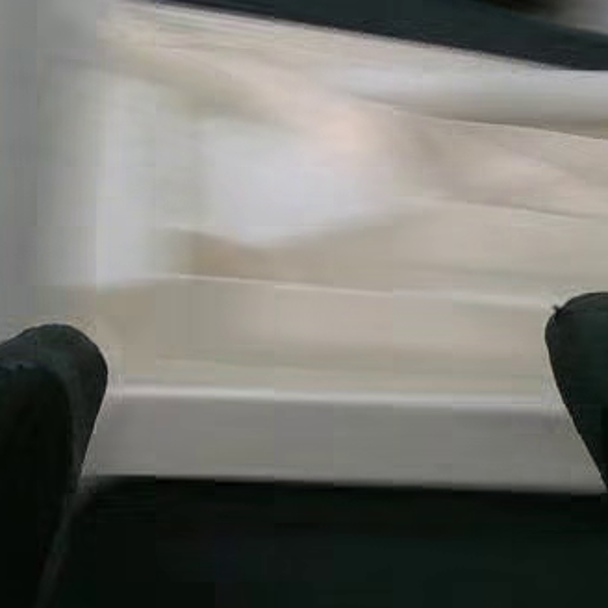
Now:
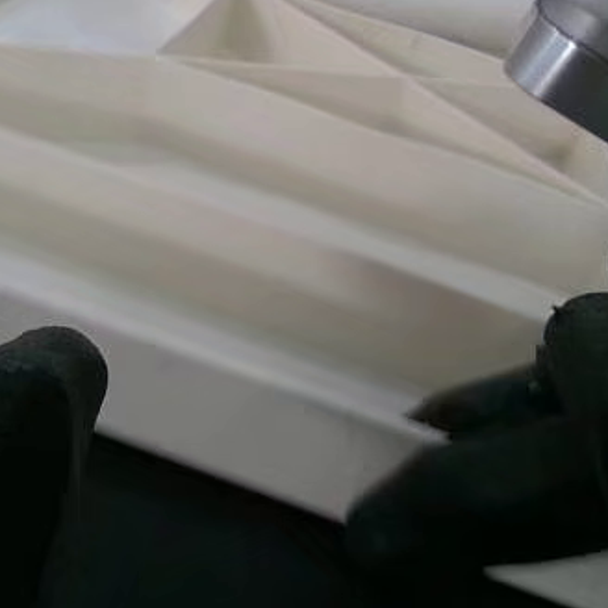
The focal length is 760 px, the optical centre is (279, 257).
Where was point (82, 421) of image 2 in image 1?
on the gripper
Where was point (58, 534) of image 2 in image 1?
on the gripper
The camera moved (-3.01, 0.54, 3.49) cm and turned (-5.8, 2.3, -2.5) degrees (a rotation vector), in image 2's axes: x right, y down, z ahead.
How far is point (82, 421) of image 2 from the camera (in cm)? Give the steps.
In image 1: it moves with the camera, so can't triangulate
Depth by eye ≈ 9.0 cm
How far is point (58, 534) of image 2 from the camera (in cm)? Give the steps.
In image 1: it moves with the camera, so can't triangulate
Depth by eye ≈ 7.9 cm
